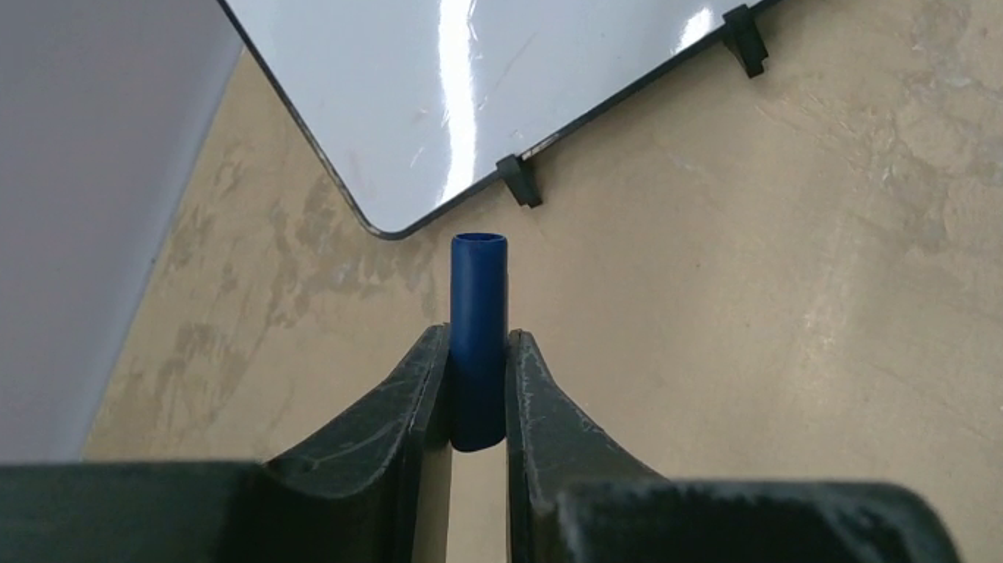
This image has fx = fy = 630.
**Compute the depth of the short blue cap at pixel (478, 299) in camera coordinates. I need it in cm.**
About 12.3 centimeters from the camera.

**How much is the width of the short blue cap at pixel (478, 299)? I need it in cm.**
Probably around 1.1 centimeters.

**how big is the short blue cap at pixel (478, 299) lengthwise
I need it in cm.**
Somewhere around 4.2 centimeters.

